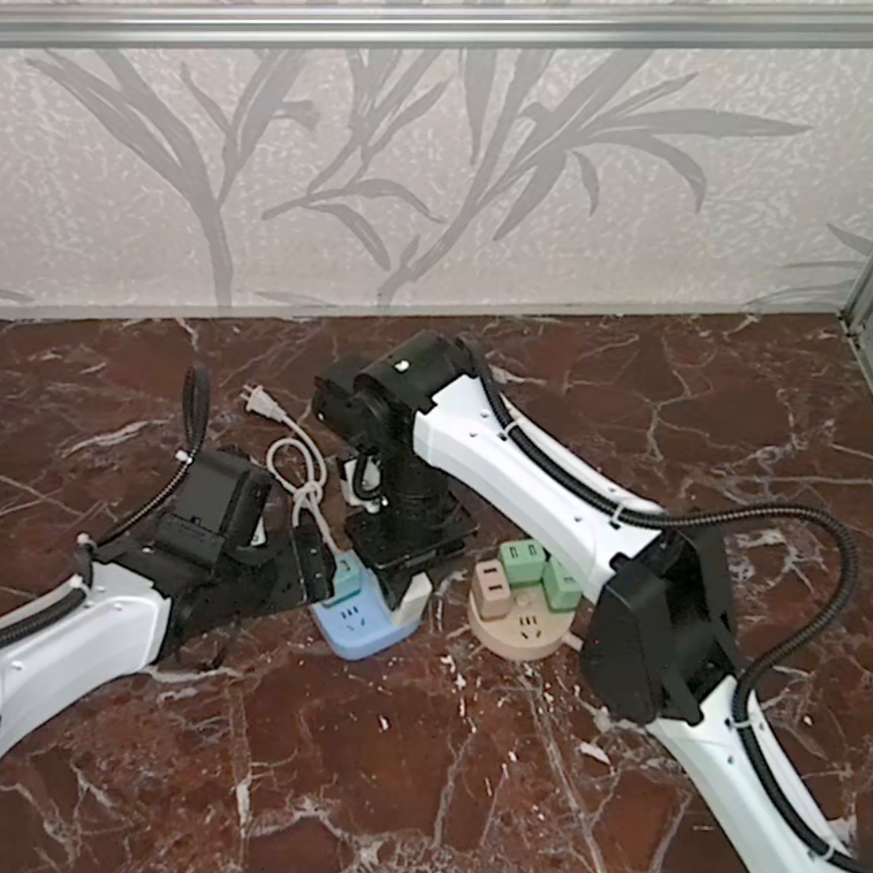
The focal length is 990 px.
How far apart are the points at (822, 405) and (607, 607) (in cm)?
68.4
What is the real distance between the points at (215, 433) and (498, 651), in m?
0.401
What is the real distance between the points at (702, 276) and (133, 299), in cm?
72.8
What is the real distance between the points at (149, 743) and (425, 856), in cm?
26.2
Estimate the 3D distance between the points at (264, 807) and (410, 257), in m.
0.664
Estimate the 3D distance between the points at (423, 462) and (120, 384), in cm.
55.6
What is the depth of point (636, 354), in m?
1.213
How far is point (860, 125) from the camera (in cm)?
109.0
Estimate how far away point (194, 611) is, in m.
0.665
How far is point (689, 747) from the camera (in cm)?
64.8
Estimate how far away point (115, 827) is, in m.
0.850
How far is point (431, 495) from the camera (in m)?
0.793
